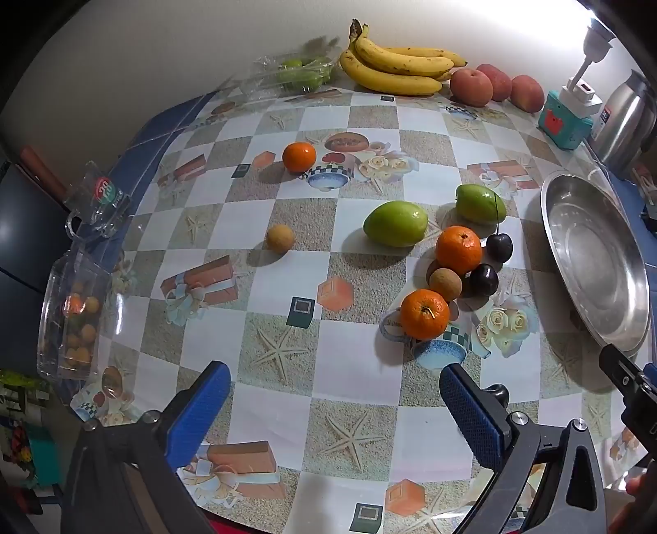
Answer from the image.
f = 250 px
<question>Camera-to-surface at (439, 402) range? Report lengths in inches.</question>
<answer>6</answer>
<question>Give me the range from the camera to the surface at (349, 486). Report lengths in inches.</question>
<answer>6</answer>
<question>Is the distance from the camera to the surface at (254, 468) smaller than the distance from the camera to the surface at (183, 225)? Yes or no?</question>
<answer>Yes.</answer>
<question>How far is it from the surface at (183, 225) over to the surface at (497, 111)? Report lengths in inches.</question>
<answer>20</answer>
<question>Quick one: depth of the surface at (183, 329)? Report lengths in inches.</question>
<answer>8</answer>
<question>How far are the surface at (254, 468) and the surface at (183, 329) from each other? Report lengths in inches.</question>
<answer>6</answer>
<question>What's the camera depth reading for the surface at (497, 111)? Report lengths in inches.</question>
<answer>11</answer>
